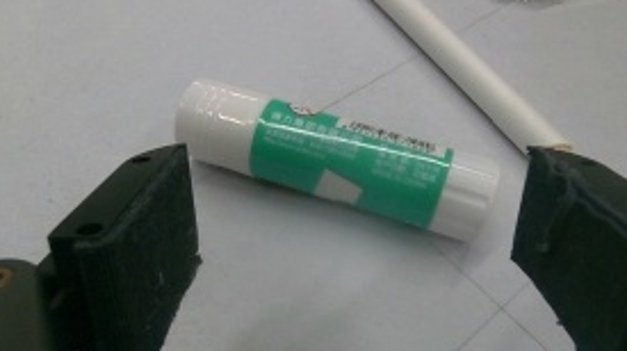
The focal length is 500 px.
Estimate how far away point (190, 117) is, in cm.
14.9
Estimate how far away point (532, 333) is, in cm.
13.8
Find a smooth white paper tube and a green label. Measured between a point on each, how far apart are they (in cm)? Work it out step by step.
Smooth white paper tube: at (516, 117), depth ≈ 17.0 cm
Green label: at (349, 162), depth ≈ 14.1 cm
Offset in the image plane ≈ 6.2 cm
Depth offset = 17.0 − 14.1 = 2.9 cm
Distance = √(offset in the image plane² + depth offset²) = √(6.2² + 2.9²) = 6.8 cm
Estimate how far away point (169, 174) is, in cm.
9.7
